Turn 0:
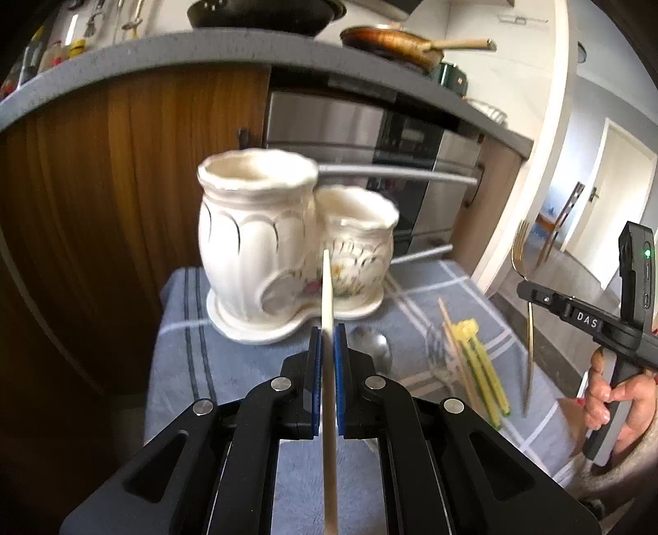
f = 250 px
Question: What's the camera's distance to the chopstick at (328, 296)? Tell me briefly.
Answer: Maybe 5.8 inches.

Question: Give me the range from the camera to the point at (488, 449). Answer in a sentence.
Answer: That's 1.7 inches.

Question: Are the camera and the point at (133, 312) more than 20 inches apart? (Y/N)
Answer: N

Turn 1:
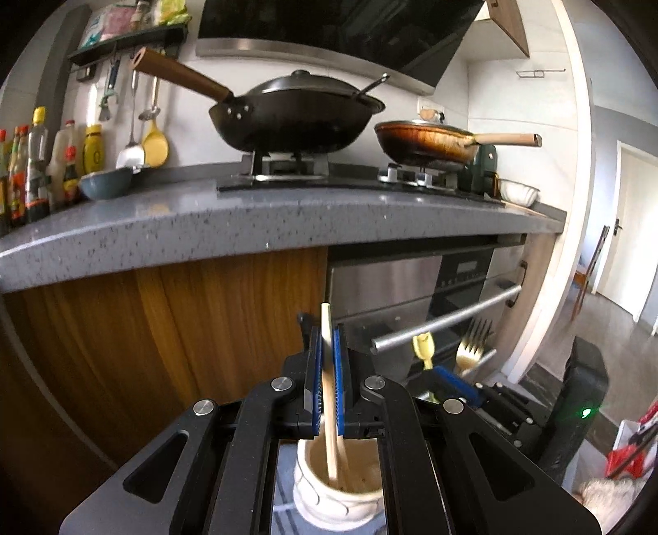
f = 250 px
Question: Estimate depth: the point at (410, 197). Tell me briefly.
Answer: Approximately 13.3 inches.

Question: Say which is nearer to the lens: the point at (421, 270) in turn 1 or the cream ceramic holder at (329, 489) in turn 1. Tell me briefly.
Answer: The cream ceramic holder at (329, 489) in turn 1, I think.

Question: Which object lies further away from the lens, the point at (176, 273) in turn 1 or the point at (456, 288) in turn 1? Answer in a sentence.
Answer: That's the point at (456, 288) in turn 1.

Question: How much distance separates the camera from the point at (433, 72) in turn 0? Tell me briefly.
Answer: Somewhere near 30.5 inches.

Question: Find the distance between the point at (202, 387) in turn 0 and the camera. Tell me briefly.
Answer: About 7.0 inches.

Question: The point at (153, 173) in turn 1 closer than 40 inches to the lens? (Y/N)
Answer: Y

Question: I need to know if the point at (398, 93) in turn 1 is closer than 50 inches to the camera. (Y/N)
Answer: Y

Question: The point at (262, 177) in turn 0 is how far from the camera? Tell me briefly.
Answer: Roughly 7.3 inches from the viewpoint.

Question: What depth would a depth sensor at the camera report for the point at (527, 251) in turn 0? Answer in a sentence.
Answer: It's roughly 73.4 inches from the lens.

